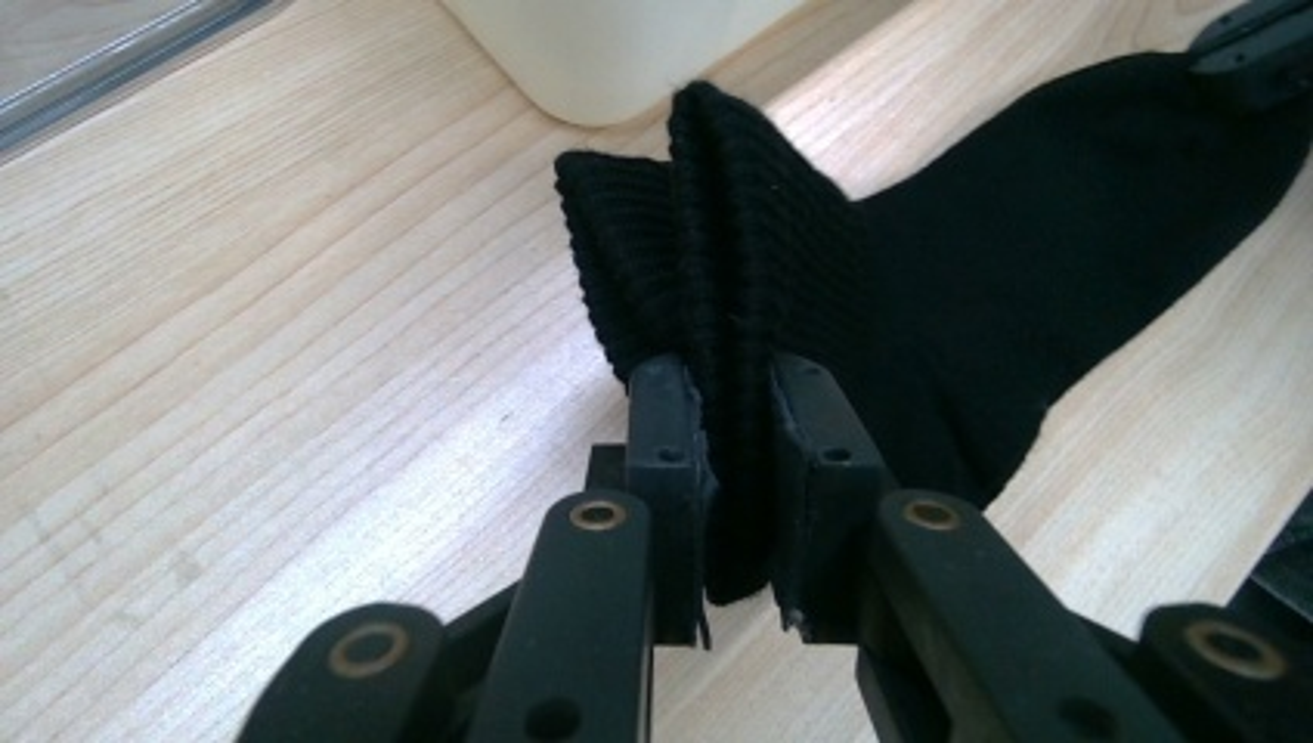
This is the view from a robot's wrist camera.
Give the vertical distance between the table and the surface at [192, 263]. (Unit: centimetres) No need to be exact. 0 centimeters
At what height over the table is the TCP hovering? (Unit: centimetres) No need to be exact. 8 centimeters
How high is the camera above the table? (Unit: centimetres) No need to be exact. 19 centimeters
